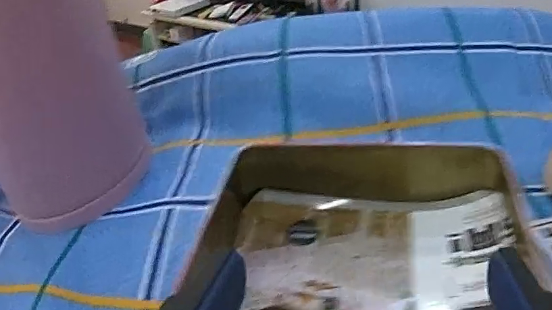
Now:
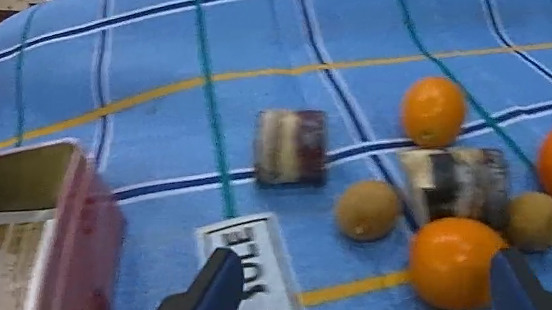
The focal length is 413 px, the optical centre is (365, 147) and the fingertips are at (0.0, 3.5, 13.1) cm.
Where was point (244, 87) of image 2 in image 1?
[514, 124]
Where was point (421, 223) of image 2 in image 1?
out of view
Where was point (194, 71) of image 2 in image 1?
[470, 105]
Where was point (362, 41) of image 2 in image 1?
out of view
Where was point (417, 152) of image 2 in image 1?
out of view
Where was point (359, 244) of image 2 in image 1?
out of view
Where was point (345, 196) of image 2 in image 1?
out of view
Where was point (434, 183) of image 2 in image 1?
out of view
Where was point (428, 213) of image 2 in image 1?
out of view
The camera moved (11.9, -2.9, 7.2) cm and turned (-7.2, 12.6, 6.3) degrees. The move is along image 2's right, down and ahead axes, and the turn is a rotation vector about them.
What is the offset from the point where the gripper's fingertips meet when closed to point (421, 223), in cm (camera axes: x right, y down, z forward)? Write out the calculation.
Same point in image 1: out of view, so can't triangulate
Estimated depth ≈ 17.0 cm
Right of the camera = (x − centre x) × depth / focal length = (421 − 365) × 17.0 / 413 = 2.3 cm
Down from the camera = (y − centre y) × depth / focal length = (223 − 147) × 17.0 / 413 = 3.1 cm
Offset = (right, down, depth) − fingertips = (2.3, 3.1, 17.0) − (0.0, 3.5, 13.1) = (2.3, -0.4, 3.9) cm
Between the fingers? no
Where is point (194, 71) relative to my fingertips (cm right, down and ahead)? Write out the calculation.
Same point in image 1: (470, 105)
Lens distortion: too large to triangulate
Estimated depth ≈ 25.1 cm
Right of the camera ≈ -11.2 cm
Down from the camera ≈ -5.0 cm
Offset = (right, down, depth) − fingertips = (-11.2, -5.0, 25.1) − (0.0, 3.5, 13.1) = (-11.2, -8.5, 12.0) cm
Between the fingers? no
